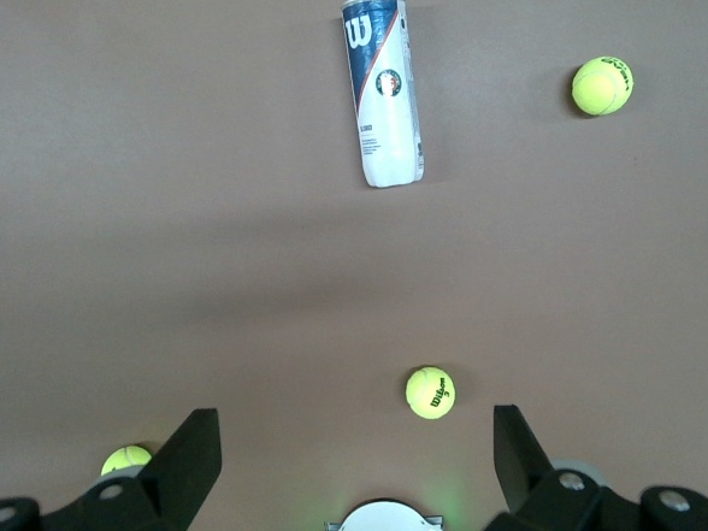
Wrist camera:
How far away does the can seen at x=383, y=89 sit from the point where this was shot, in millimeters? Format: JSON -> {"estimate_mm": 521}
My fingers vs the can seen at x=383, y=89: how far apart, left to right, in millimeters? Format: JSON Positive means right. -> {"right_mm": 9}
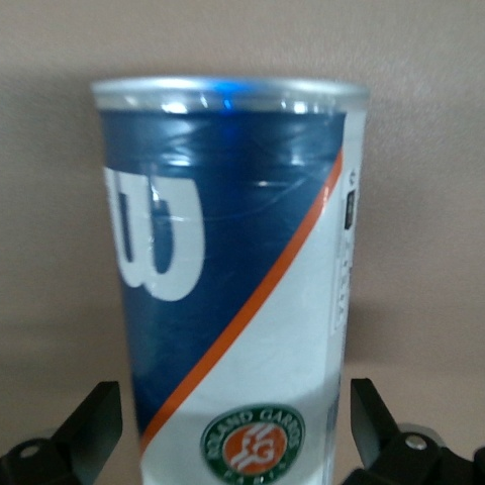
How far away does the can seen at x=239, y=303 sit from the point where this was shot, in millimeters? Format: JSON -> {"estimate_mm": 103}
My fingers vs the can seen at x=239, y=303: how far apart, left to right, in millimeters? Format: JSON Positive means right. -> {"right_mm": 4}
